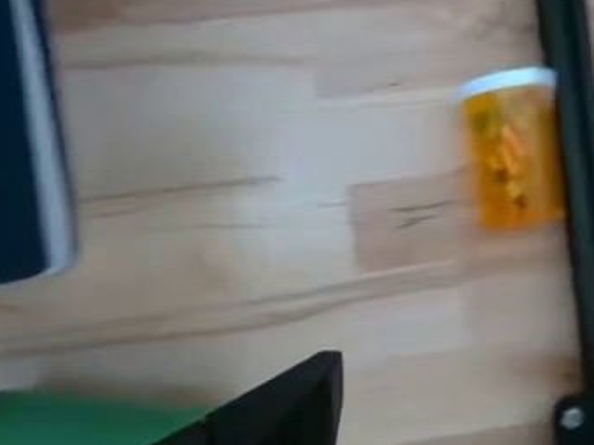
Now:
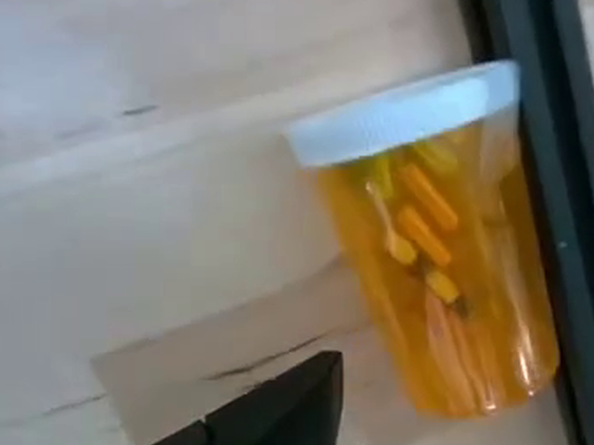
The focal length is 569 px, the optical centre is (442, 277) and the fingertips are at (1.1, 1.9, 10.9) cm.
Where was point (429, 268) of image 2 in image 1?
[507, 177]
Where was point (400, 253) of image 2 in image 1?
[495, 166]
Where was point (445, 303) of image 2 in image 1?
[513, 198]
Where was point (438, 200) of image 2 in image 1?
[516, 142]
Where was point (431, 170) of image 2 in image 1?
[514, 128]
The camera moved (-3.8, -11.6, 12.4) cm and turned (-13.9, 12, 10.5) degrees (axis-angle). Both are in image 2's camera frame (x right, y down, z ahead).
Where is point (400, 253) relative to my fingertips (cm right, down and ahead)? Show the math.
In image 1: (495, 166)
Lens distortion: small
Without the rotation = (495, 166) rotated by (13.9, -12, -10.5) degrees = (338, 14)
Disparity in y = 14 - 253 = -239 px
Pixels from centre = 14 - 277 = -263 px
Depth = (focal length × move down - pixels from centre × move ahead) / disparity = (569 × (-11.6) - (-263) × 12.4) / (-239) = (-6600.4 - (-3261.2)) / (-239) = -3339.2 / (-239) = 14.0 cm
Right of the camera = (x - centre x) × depth / focal length = (400 - 442) × 14.0 / 569 = -1.0 cm
Down from the camera = (y - centre y) × depth / focal length = (253 - 277) × 14.0 / 569 = -0.6 cm
From the fingertips = (right, down, depth) - fingertips = (-1.0, -0.6, 14.0) - (1.1, 1.9, 10.9) = (-2.1, -2.5, 3.1) cm
Would closing now pinch that exact spot? no
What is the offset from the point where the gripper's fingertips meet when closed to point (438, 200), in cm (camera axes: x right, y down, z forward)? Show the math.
In image 1: (516, 142)
Lens distortion: small
Without the rotation = (516, 142) rotated by (13.9, -12, -10.5) degrees = (356, -17)
Disparity in y = -17 - 200 = -217 px
Pixels from centre = -17 - 277 = -294 px
Depth = (focal length × move down - pixels from centre × move ahead) / disparity = (569 × (-11.6) - (-294) × 12.4) / (-217) = (-6600.4 - (-3645.6)) / (-217) = -2954.8 / (-217) = 13.6 cm
Right of the camera = (x - centre x) × depth / focal length = (438 - 442) × 13.6 / 569 = -0.1 cm
Down from the camera = (y - centre y) × depth / focal length = (200 - 277) × 13.6 / 569 = -1.8 cm
From the fingertips = (right, down, depth) - fingertips = (-0.1, -1.8, 13.6) - (1.1, 1.9, 10.9) = (-1.2, -3.7, 2.7) cm
Would closing now pinch that exact spot? no
